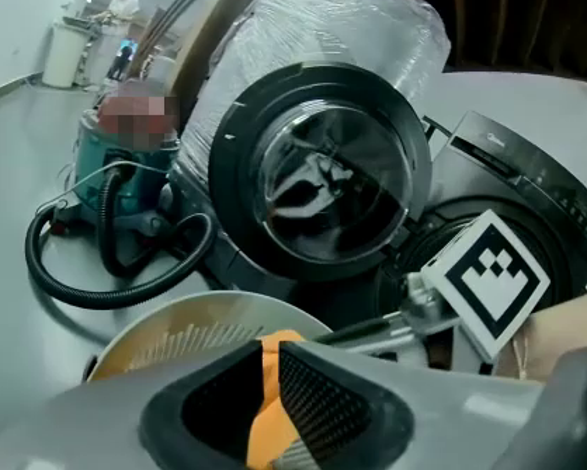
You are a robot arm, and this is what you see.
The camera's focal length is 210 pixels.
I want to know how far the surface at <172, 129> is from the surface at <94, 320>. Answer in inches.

Roughly 22.5 in in a straight line.

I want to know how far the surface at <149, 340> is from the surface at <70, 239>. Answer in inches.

Roughly 20.5 in in a straight line.

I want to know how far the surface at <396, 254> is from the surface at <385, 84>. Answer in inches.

Roughly 15.1 in in a straight line.

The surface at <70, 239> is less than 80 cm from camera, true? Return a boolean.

True

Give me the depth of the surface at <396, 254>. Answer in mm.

Close to 516 mm.

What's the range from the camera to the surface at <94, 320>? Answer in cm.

I'd say 33.4 cm.

